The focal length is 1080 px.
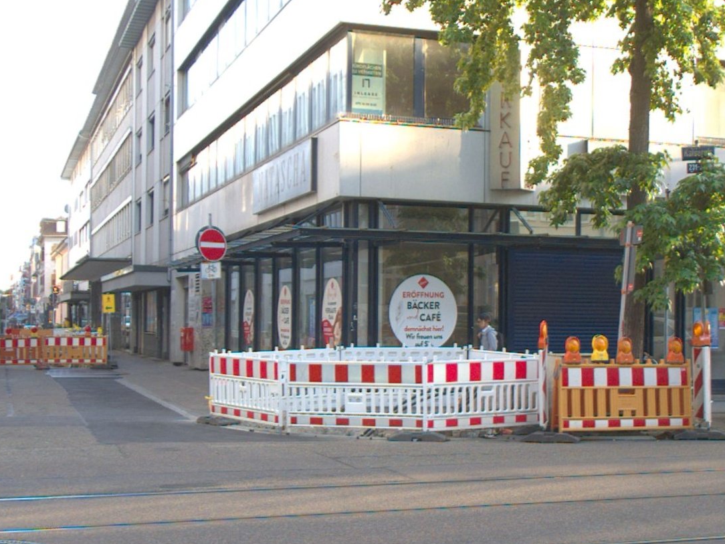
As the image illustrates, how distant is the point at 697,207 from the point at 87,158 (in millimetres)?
68651

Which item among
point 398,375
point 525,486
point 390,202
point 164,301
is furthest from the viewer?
point 164,301

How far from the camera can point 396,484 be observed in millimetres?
10222

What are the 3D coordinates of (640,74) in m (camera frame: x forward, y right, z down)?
(17.30, 4.41, -2.98)

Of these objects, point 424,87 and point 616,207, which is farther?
point 424,87

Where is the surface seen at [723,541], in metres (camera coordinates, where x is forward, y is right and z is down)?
(7.69, 2.58, 1.84)

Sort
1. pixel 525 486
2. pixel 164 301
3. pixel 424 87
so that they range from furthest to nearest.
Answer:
pixel 164 301 → pixel 424 87 → pixel 525 486

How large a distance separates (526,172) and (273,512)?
941cm

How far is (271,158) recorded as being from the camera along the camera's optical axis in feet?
80.6

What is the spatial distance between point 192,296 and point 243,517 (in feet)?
86.6

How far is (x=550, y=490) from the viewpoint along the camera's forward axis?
992 centimetres

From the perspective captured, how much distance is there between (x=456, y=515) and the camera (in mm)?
8601

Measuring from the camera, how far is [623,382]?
608 inches

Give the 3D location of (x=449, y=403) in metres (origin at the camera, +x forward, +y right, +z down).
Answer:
(18.05, 1.46, 2.10)

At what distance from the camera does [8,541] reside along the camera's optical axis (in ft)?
24.7

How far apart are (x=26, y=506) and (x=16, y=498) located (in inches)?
21.1

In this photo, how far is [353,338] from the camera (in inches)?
808

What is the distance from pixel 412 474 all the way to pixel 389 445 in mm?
2931

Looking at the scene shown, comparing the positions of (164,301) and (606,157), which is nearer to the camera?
(606,157)

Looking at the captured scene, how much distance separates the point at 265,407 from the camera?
1613 centimetres

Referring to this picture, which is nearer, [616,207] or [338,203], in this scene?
[616,207]

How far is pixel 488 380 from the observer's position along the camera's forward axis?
15.6 m

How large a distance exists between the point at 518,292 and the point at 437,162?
10.1ft
